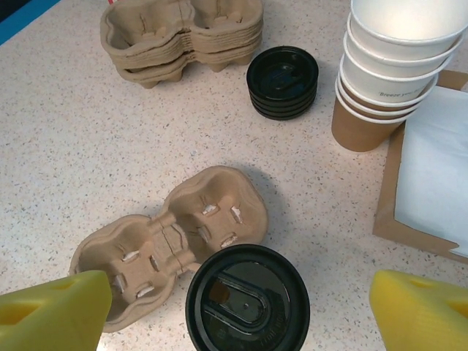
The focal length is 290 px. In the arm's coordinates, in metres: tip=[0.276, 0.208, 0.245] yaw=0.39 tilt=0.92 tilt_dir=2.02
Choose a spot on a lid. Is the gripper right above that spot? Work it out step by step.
Lid: pixel (247, 303)
Going straight down, the gripper lands at: (252, 303)
Offset right in the image ~ -0.004 m
Offset up in the image ~ -0.001 m
Image right, in the arm's axes = (cos(yaw), sin(yaw)) = (cos(0.39), sin(0.39)) = (0.925, 0.380)
Image up, in the arm's axes = (-sin(yaw), cos(yaw)) = (-0.380, 0.925)
Move = offset right * image right + offset up * image up = -0.004 * (0.925, 0.380) + (-0.001) * (-0.380, 0.925) = (-0.003, -0.002) m
Target = tip + move = (0.276, 0.208) + (-0.003, -0.002) = (0.273, 0.206) m
Distance to move = sqrt((-0.003)**2 + (-0.002)**2) = 0.004 m
Lined up (within 0.02 m)? 0.004 < 0.02, so yes
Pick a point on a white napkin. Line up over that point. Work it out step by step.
White napkin: pixel (431, 206)
Going straight down, the gripper lands at: (252, 303)
Offset right in the image ~ 0.191 m
Offset up in the image ~ 0.096 m
Image right, in the arm's axes = (cos(yaw), sin(yaw)) = (cos(0.39), sin(0.39)) = (0.925, 0.380)
Image up, in the arm's axes = (-sin(yaw), cos(yaw)) = (-0.380, 0.925)
Move = offset right * image right + offset up * image up = 0.191 * (0.925, 0.380) + 0.096 * (-0.380, 0.925) = (0.140, 0.161) m
Target = tip + move = (0.276, 0.208) + (0.140, 0.161) = (0.416, 0.369) m
Distance to move = sqrt(0.140**2 + 0.161**2) = 0.213 m
Already lined up (within 0.02 m)? 0.213 >= 0.02, so no
